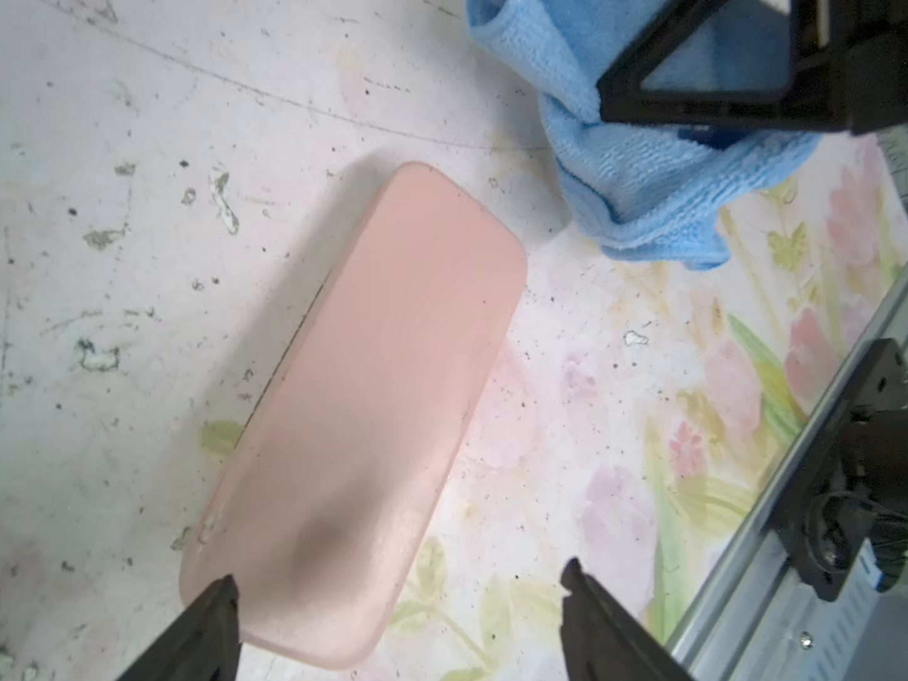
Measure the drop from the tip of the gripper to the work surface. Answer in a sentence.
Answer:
The tips are 7.5 cm up.
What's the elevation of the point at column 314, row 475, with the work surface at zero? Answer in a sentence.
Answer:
It's 2.9 cm up.
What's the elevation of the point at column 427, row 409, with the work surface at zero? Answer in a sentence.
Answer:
It's 2.9 cm up.
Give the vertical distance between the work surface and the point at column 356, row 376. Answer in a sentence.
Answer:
Its height is 2.9 cm.
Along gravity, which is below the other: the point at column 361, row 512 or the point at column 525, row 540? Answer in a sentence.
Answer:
It's the point at column 525, row 540.
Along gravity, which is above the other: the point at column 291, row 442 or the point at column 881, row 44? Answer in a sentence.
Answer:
The point at column 881, row 44 is higher.
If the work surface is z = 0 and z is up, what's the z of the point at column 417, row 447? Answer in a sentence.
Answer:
Its height is 2.9 cm.
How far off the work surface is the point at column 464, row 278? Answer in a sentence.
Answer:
It's 3.0 cm up.
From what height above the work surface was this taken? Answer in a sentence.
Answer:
It's 16.7 cm up.
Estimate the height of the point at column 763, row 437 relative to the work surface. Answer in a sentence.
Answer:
Its height is 0.0 cm.
